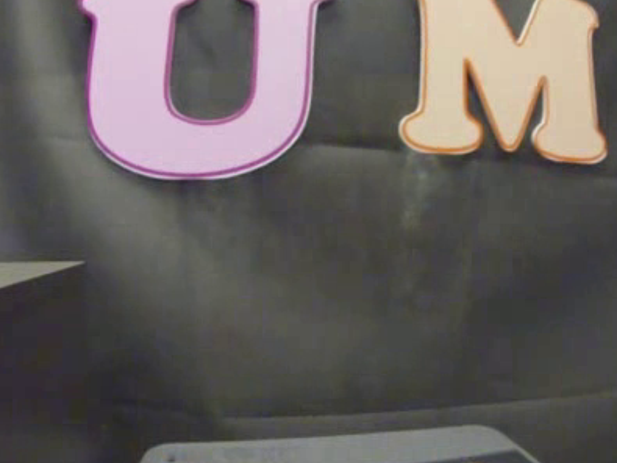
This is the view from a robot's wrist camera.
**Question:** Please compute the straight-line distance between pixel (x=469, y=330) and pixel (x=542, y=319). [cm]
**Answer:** They're about 11.0 cm apart.

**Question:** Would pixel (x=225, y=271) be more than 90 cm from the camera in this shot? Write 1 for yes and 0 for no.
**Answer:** 0

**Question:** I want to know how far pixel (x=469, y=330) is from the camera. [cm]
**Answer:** Maybe 60.8 cm.

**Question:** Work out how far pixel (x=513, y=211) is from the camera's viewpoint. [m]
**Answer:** Estimated at 0.601 m.

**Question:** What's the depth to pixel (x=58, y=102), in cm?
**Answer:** Close to 55.0 cm.

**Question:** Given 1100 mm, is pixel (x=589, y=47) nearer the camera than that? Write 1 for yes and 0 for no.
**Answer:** 1

